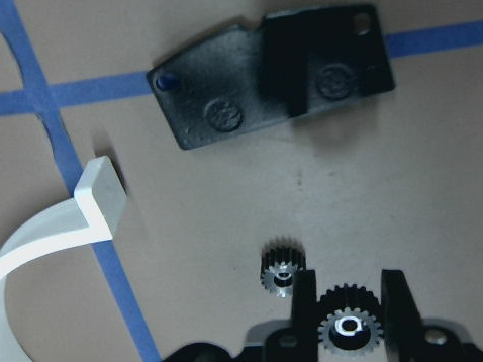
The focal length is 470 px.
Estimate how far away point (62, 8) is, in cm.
16.7
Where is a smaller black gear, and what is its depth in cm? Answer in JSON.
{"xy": [281, 267], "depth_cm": 20.6}
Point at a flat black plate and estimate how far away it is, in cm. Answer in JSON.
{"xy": [275, 79], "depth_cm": 17.1}
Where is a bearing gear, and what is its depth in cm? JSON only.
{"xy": [348, 327], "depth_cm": 15.0}
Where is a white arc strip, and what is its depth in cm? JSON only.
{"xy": [46, 235], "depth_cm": 18.1}
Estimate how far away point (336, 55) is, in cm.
16.9
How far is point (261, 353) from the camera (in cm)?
11.1
